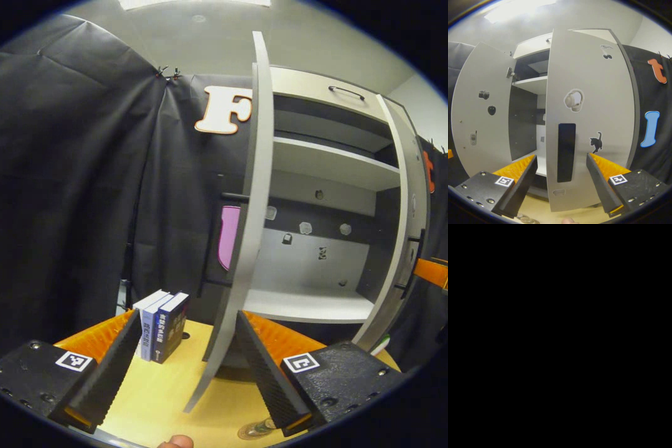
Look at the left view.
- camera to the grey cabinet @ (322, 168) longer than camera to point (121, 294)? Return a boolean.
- False
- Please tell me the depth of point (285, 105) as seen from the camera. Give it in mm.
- Roughly 451 millimetres.
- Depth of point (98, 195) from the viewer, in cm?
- Roughly 53.6 centimetres.
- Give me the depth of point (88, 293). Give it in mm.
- Roughly 533 millimetres.
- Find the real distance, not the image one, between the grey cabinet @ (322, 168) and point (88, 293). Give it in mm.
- Roughly 897 millimetres.
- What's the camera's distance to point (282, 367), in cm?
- Roughly 6.7 centimetres.
